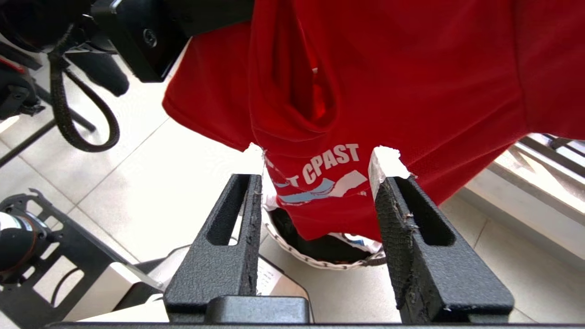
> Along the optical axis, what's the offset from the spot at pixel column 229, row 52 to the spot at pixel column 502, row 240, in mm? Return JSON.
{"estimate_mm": 829}
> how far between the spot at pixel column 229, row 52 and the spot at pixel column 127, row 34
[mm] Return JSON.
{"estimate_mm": 69}
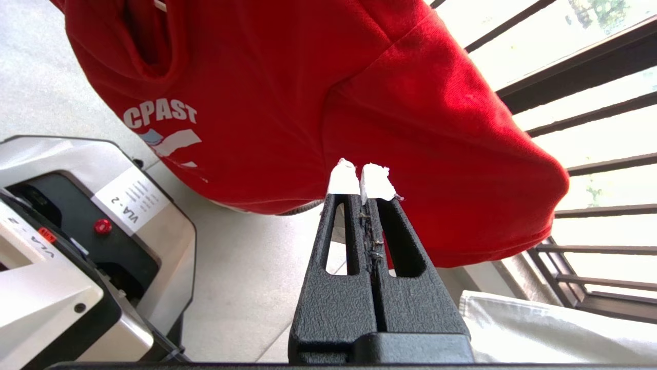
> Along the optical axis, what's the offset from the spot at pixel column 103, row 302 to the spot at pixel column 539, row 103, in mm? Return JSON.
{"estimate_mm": 403}
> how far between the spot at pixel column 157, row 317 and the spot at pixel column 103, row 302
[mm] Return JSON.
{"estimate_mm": 274}
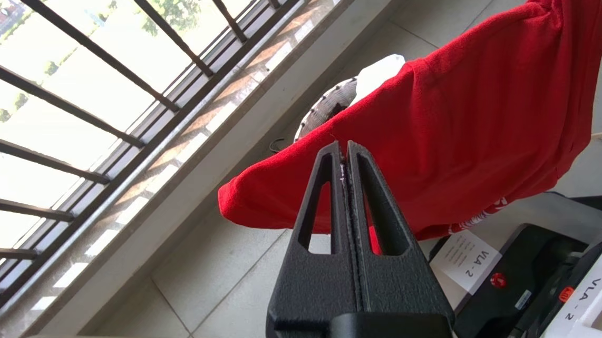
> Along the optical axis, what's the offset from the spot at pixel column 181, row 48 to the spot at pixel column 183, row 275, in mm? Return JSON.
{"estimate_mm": 346}
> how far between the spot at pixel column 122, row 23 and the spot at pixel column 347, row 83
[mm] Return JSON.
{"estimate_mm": 502}
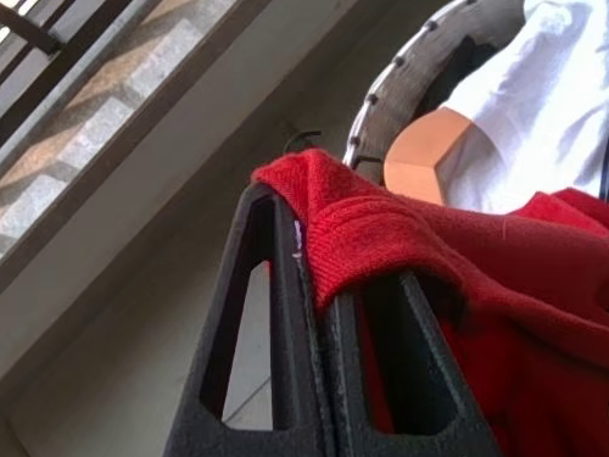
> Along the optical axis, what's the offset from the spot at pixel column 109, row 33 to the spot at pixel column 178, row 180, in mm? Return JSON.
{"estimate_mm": 180}
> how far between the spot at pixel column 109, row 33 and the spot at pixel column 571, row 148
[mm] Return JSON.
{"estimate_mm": 506}
